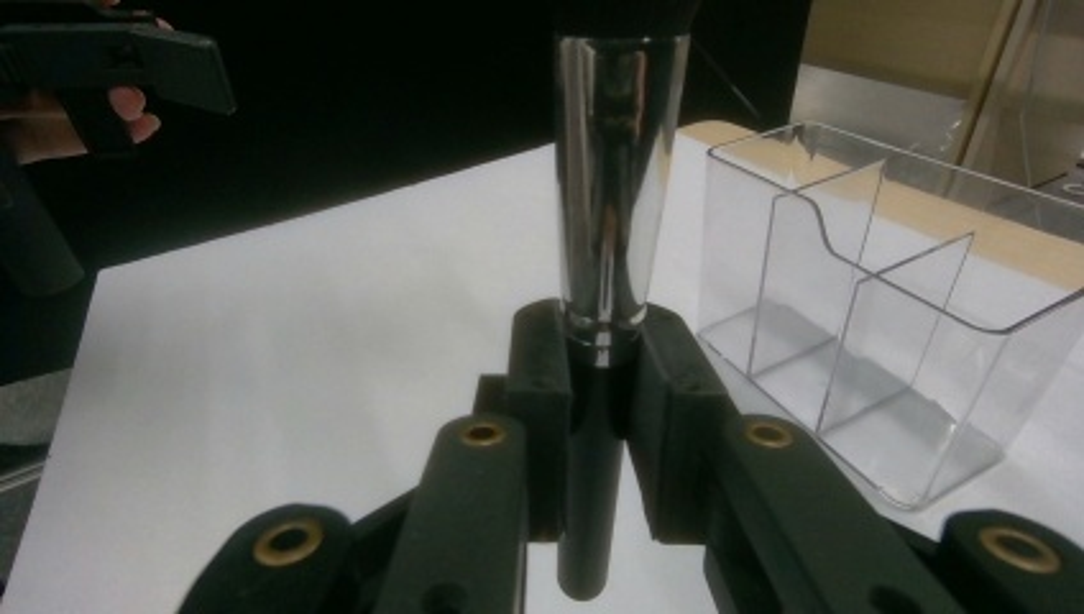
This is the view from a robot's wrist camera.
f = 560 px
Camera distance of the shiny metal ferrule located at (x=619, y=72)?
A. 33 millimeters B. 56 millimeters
B.
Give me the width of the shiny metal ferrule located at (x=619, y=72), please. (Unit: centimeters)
1.2 centimeters
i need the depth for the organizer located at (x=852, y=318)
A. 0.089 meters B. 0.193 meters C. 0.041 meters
B.
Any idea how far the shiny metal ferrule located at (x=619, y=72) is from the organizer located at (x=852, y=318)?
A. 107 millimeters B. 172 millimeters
B.
